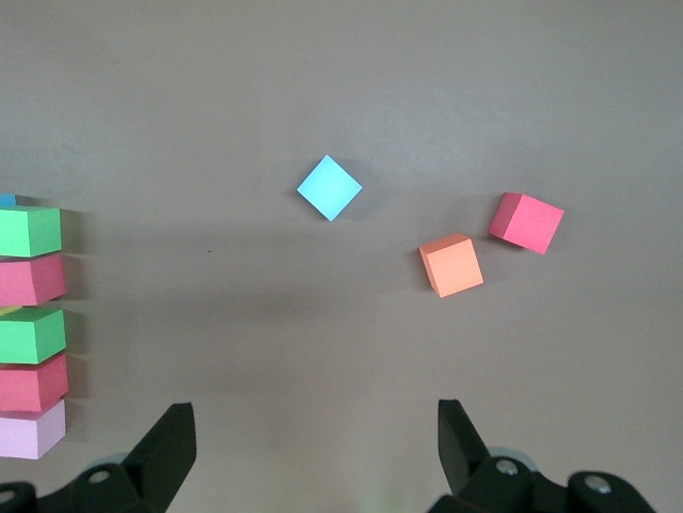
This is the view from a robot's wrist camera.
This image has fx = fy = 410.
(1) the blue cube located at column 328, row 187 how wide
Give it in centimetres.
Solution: Maybe 6.0 cm.
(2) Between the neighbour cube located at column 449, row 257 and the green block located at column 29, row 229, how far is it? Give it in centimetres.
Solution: About 54.4 cm.
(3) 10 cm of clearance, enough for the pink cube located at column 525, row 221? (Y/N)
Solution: Y
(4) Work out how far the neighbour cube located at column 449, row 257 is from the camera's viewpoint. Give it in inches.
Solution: Looks like 21.1 in.
